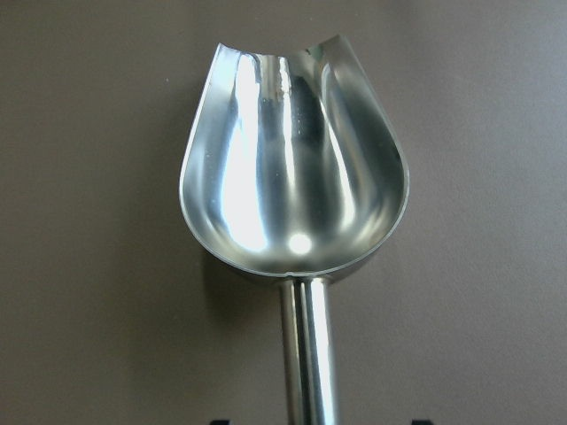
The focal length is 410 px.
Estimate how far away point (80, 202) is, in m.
0.216
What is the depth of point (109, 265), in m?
0.205
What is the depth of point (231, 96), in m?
0.209
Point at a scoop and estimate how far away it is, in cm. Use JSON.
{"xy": [294, 181], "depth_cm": 19.3}
